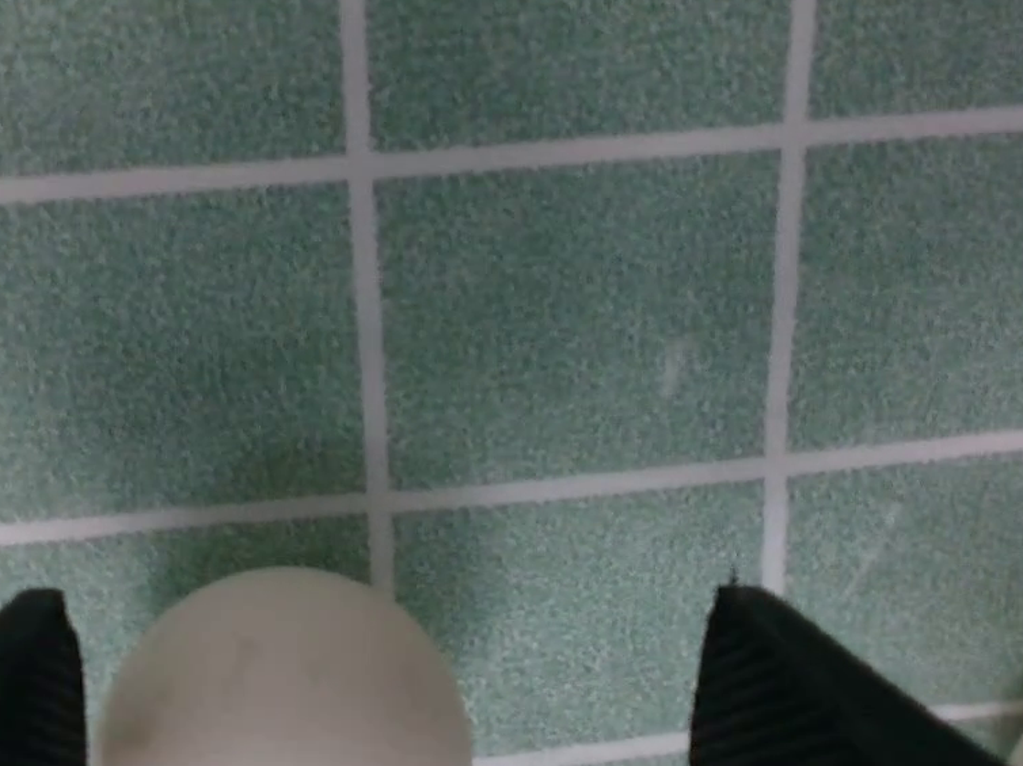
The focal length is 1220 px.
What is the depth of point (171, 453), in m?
0.139
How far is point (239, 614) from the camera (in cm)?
12.3
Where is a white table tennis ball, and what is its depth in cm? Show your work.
Location: (286, 728)
Opposite edges: (105, 708), (463, 708)
Apparent span = 463 - 105 = 358 px
Physical span ≈ 3.6 cm
Distance from the camera = focal length * physical span / apparent span = 1220 * 3.6 / 358 = 12.3 cm
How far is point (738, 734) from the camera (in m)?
0.107
